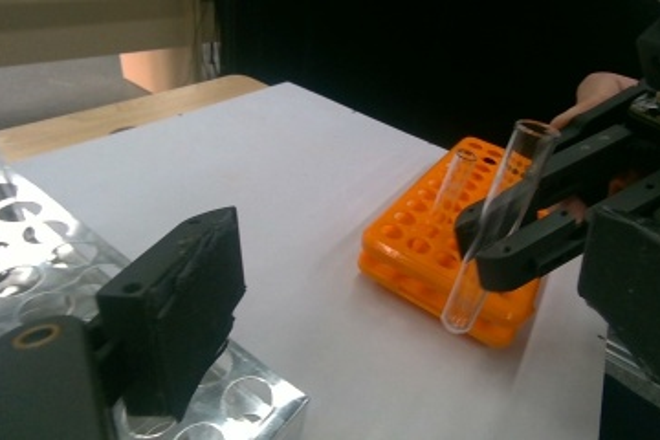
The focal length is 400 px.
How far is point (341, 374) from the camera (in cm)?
24.8
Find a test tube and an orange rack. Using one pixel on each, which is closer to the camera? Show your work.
Test tube: at (534, 136), depth: about 13.7 cm
Orange rack: at (409, 253), depth: about 27.7 cm
Depths: 13.7 < 27.7
Closer: test tube
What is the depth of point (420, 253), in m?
0.292
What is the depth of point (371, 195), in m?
0.412
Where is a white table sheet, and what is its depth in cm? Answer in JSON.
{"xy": [277, 153], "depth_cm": 44.5}
